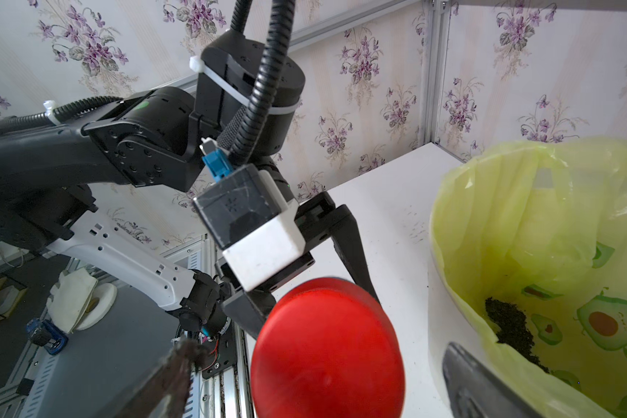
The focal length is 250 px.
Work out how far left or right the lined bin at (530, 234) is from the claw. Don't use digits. eleven inches to the right
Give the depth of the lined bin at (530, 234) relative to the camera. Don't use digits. twelve inches
